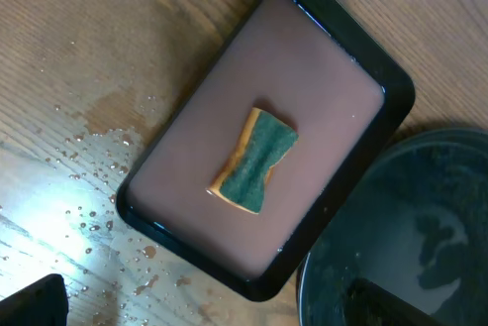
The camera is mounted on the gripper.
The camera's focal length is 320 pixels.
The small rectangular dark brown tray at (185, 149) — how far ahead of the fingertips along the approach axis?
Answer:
approx. 22.6 cm
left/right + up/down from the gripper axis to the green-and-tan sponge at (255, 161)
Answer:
right 4.9 cm; down 5.0 cm
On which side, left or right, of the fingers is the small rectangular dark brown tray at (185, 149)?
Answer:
left
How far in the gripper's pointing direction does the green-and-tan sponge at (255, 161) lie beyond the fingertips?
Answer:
approx. 21.8 cm
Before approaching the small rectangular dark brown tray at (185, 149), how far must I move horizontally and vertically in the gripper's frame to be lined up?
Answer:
left 2.0 cm; down 4.1 cm
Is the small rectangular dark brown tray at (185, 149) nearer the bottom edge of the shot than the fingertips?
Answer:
no
